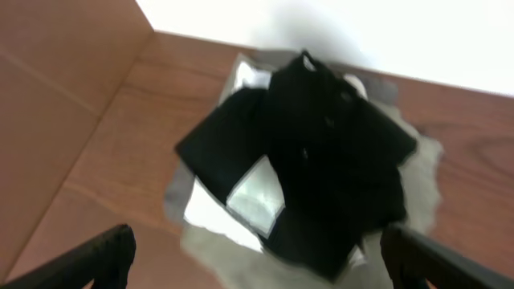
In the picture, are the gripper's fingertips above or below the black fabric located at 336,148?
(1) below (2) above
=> (1)
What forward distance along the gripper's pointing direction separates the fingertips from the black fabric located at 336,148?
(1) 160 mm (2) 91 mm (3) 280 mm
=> (1)
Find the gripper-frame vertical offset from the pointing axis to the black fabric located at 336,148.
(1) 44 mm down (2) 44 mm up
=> (1)
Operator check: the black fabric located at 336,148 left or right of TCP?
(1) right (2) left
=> (1)
